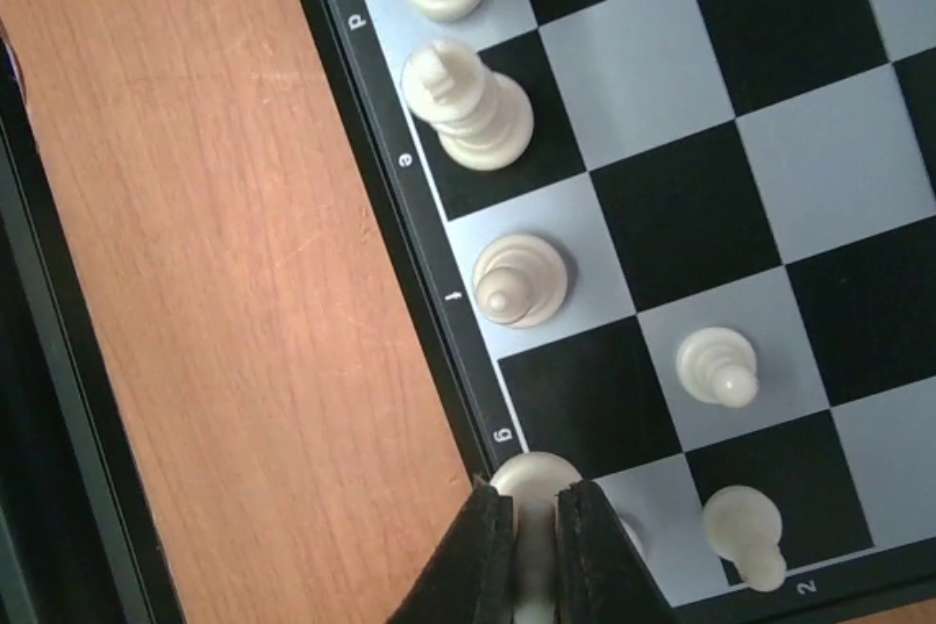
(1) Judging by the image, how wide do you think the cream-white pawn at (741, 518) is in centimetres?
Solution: The width of the cream-white pawn at (741, 518) is 1.4 cm.
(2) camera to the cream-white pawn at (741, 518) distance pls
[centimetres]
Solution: The cream-white pawn at (741, 518) sits 13.0 cm from the camera.
